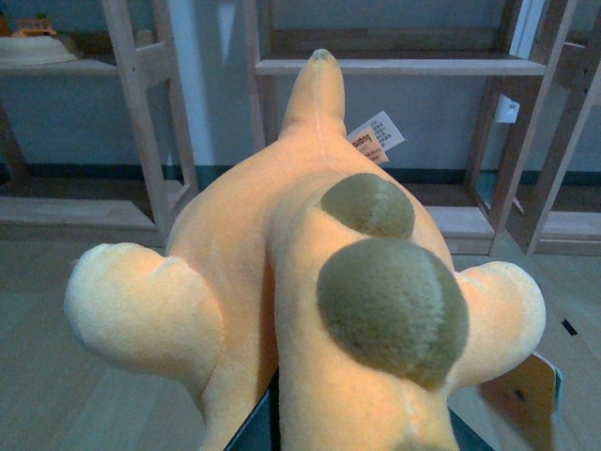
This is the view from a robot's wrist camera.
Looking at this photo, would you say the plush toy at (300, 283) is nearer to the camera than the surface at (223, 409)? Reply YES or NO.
YES.
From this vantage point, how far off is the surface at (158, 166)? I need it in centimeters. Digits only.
98.1
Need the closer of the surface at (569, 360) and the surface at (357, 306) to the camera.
surface at (357, 306)
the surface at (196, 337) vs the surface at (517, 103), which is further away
surface at (517, 103)
